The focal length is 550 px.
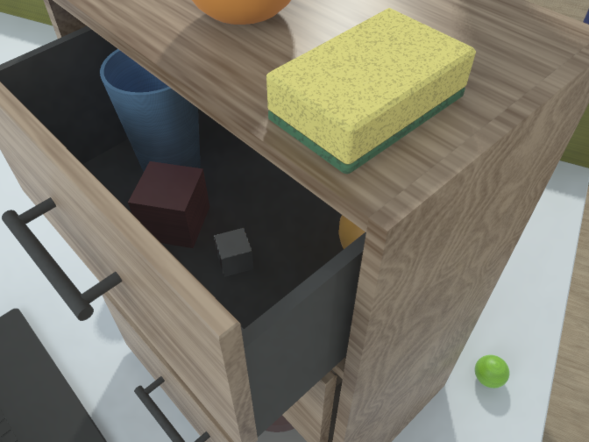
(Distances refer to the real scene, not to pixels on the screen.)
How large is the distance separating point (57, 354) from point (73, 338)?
0.032 metres

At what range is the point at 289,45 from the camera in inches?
13.96

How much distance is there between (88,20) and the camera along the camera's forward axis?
387mm

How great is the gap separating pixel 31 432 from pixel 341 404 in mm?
478

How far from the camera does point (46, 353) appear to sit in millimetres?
761

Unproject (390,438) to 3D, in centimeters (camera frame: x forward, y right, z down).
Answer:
(67.4, 11.6, 26.4)

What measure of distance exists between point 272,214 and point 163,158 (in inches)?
4.19

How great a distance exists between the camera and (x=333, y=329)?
1.124 feet

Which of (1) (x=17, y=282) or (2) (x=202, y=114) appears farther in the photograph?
(1) (x=17, y=282)

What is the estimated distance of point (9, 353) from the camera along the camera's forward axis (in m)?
0.760

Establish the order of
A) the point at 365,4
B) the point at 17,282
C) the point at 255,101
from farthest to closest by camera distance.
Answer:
the point at 17,282 → the point at 365,4 → the point at 255,101

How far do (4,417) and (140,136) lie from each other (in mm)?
490

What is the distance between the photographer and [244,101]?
318mm

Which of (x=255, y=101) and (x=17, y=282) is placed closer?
(x=255, y=101)

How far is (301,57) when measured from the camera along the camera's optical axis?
292mm

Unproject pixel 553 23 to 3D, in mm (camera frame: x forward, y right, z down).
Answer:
(367, 168, -129)

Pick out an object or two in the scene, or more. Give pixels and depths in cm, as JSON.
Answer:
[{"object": "sponge", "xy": [368, 88], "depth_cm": 27.4}, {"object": "cup", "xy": [152, 114], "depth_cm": 42.4}, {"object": "ball", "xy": [492, 371], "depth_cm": 72.3}, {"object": "block", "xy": [171, 203], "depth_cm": 42.6}]

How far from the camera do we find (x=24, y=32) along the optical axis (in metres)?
1.337
